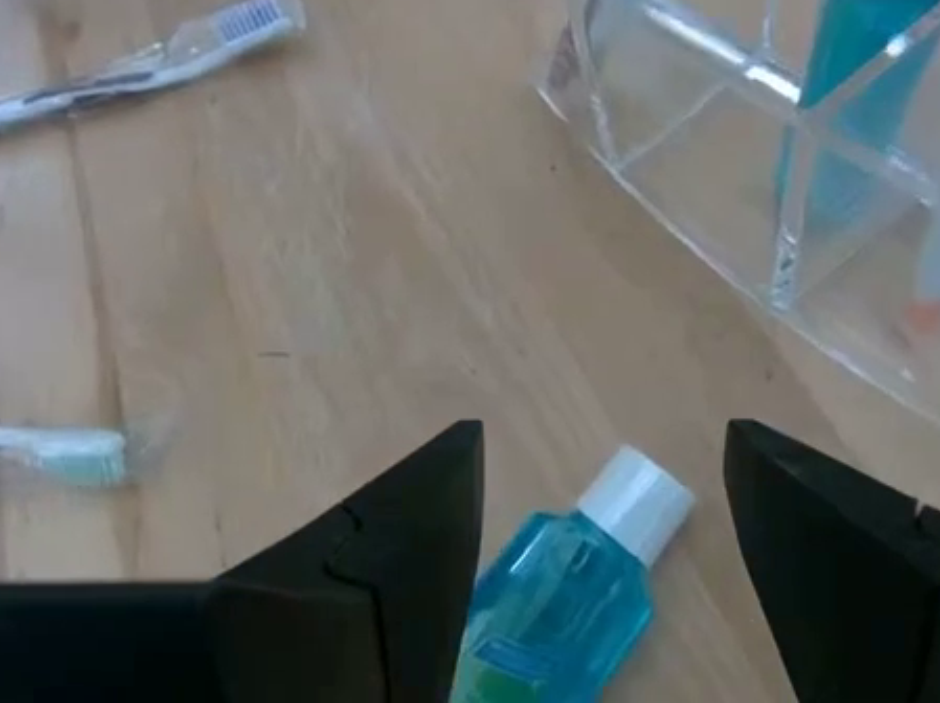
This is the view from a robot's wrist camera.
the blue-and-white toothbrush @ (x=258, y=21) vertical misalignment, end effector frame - 8 cm up
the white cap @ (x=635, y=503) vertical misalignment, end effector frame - 4 cm down
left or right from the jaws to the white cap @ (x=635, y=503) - right
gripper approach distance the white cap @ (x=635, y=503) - 3 cm
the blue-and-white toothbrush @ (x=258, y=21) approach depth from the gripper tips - 20 cm
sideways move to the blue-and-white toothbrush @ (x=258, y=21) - 12 cm to the left
